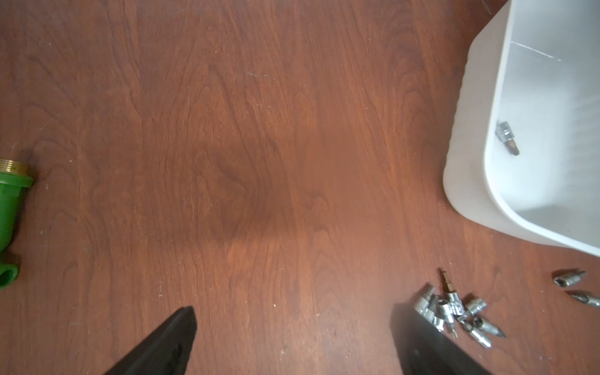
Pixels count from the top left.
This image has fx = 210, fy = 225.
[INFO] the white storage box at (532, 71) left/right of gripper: right
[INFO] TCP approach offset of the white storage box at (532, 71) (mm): 234
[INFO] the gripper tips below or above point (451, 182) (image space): below
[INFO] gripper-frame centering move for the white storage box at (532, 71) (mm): 294 to the right / 95 up
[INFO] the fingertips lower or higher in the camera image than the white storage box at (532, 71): lower
